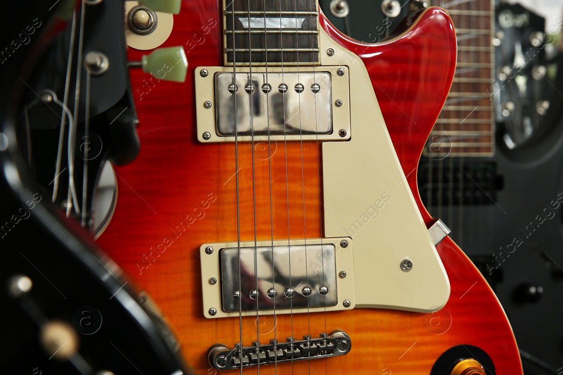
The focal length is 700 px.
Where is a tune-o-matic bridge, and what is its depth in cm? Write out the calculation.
Position in the image: (279, 350)
Edge pixels: (209, 359), (350, 342)
Apparent size = sqrt((350 - 209)^2 + (359 - 342)^2) = 142 px
Actual size: about 8.9 cm
Distance from the camera = focal length * actual size / apparent size = 700 * 8.9 / 142 = 43.9 cm
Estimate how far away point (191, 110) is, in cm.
43.8
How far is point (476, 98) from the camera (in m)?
0.653
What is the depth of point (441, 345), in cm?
46.7
